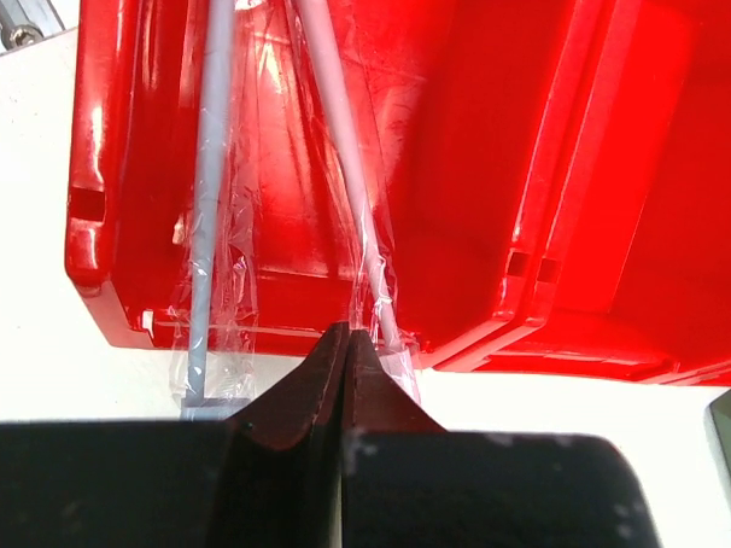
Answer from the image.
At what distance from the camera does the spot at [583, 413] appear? It's roughly 26.5 centimetres from the lens.
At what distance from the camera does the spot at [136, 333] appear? It's roughly 14.4 centimetres from the lens.
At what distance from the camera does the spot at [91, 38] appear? It's roughly 10.0 centimetres from the lens.
